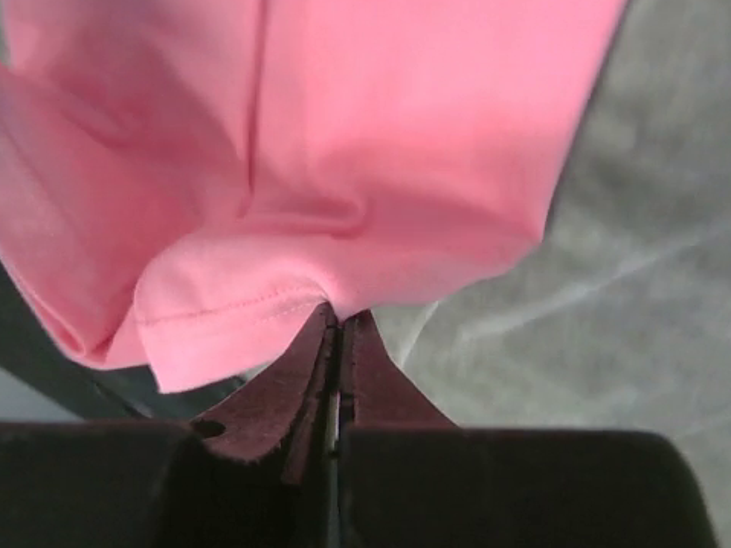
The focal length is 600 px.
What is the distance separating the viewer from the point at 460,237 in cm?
19.9

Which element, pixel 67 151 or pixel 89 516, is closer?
pixel 89 516

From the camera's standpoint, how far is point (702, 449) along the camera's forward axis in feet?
0.805

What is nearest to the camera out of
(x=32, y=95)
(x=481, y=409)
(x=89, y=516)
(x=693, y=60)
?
(x=89, y=516)

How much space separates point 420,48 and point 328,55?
32mm

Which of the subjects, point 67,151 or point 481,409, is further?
point 481,409

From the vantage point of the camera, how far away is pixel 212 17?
20.1 cm

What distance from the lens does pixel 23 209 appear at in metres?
0.201

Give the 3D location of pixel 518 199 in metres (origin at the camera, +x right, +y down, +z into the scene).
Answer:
(0.051, -0.025, 0.201)

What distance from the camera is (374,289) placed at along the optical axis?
144 mm

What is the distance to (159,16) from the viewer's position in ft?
0.683

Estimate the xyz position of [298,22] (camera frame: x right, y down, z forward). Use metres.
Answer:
(-0.022, -0.084, 0.195)

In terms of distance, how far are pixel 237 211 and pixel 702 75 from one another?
162mm

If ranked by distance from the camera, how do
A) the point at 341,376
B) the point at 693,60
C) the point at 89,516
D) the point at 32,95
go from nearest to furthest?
the point at 89,516 → the point at 341,376 → the point at 693,60 → the point at 32,95

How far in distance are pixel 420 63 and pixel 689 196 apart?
9.6cm

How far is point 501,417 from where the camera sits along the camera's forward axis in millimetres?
274

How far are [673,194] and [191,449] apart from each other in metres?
0.194

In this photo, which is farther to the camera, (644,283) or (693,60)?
(644,283)

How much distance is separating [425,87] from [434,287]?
0.214 ft

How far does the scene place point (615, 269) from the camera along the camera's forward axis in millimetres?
213

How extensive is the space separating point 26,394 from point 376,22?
14.22 inches

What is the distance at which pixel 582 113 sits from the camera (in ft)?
0.600

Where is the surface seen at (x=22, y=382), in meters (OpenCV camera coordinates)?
(-0.231, 0.073, 0.404)
